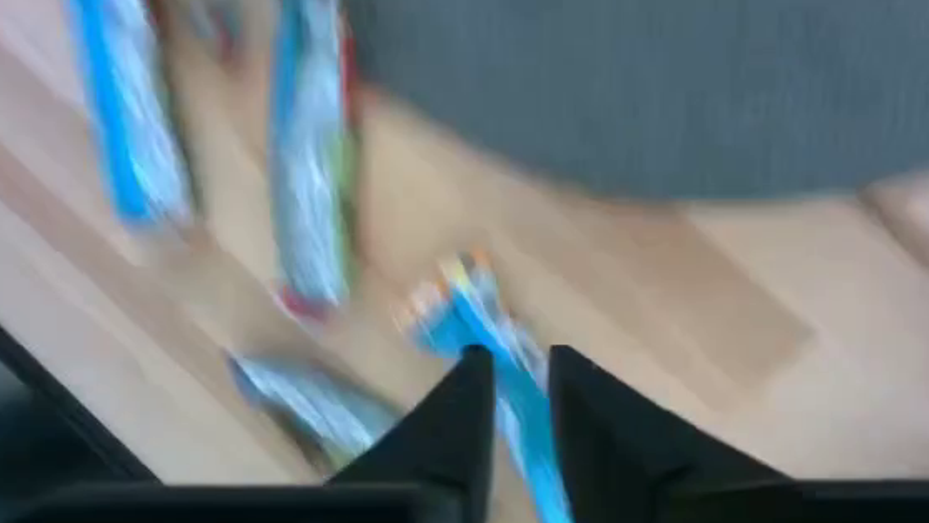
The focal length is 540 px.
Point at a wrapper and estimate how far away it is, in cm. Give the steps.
Pixel: (147, 175)
Edges: (93, 113), (169, 97)
Span in pixels = √((169 − 93)² + (113 − 97)²) = 78 px
True span ≈ 2.8 cm
Distance = focal length × true span ÷ span in pixels = 540 × 2.8 ÷ 78 = 19.4 cm
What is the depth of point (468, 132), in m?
0.193
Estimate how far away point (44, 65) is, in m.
0.239
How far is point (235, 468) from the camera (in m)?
0.276
